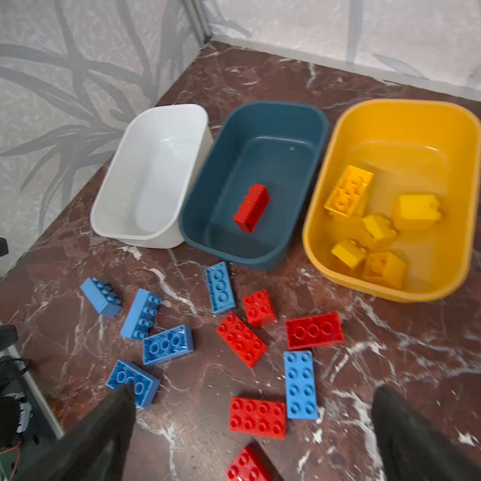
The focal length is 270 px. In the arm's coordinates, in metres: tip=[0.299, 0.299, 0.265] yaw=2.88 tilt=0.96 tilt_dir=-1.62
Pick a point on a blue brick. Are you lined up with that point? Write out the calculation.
Blue brick: at (298, 359)
Spot straight below the gripper: (307, 389)
Offset right in the image ≈ -0.008 m
Offset up in the image ≈ 0.029 m
Image right, in the arm's axes = (cos(yaw), sin(yaw)) = (cos(2.88), sin(2.88)) = (-0.966, 0.259)
Image up, in the arm's axes = (-sin(yaw), cos(yaw)) = (-0.259, -0.966)
Move = offset right · image right + offset up · image up = -0.008 · (-0.966, 0.259) + 0.029 · (-0.259, -0.966) = (0.000, -0.030) m
Target = tip + move = (0.299, 0.299) + (0.000, -0.030) = (0.299, 0.269) m
Distance to move = √(0.000² + (-0.030)²) = 0.030 m
Lined up (within 0.02 m)? 0.030 ≥ 0.02, so no
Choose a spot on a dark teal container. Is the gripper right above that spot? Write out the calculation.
Dark teal container: at (269, 144)
Spot straight below the gripper: (307, 389)
Offset right in the image ≈ -0.031 m
Offset up in the image ≈ 0.354 m
Image right, in the arm's axes = (cos(yaw), sin(yaw)) = (cos(2.88), sin(2.88)) = (-0.966, 0.259)
Image up, in the arm's axes = (-sin(yaw), cos(yaw)) = (-0.259, -0.966)
Move = offset right · image right + offset up · image up = -0.031 · (-0.966, 0.259) + 0.354 · (-0.259, -0.966) = (-0.062, -0.350) m
Target = tip + move = (0.299, 0.299) + (-0.062, -0.350) = (0.237, -0.051) m
Distance to move = √((-0.062)² + (-0.350)²) = 0.355 m
Lined up (within 0.02 m)? 0.355 ≥ 0.02, so no
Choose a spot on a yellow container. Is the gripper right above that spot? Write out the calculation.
Yellow container: at (413, 141)
Spot straight below the gripper: (307, 389)
Offset right in the image ≈ 0.179 m
Offset up in the image ≈ 0.296 m
Image right, in the arm's axes = (cos(yaw), sin(yaw)) = (cos(2.88), sin(2.88)) = (-0.966, 0.259)
Image up, in the arm's axes = (-sin(yaw), cos(yaw)) = (-0.259, -0.966)
Move = offset right · image right + offset up · image up = 0.179 · (-0.966, 0.259) + 0.296 · (-0.259, -0.966) = (-0.250, -0.240) m
Target = tip + move = (0.299, 0.299) + (-0.250, -0.240) = (0.049, 0.059) m
Distance to move = √((-0.250)² + (-0.240)²) = 0.347 m
Lined up (within 0.02 m)? 0.347 ≥ 0.02, so no
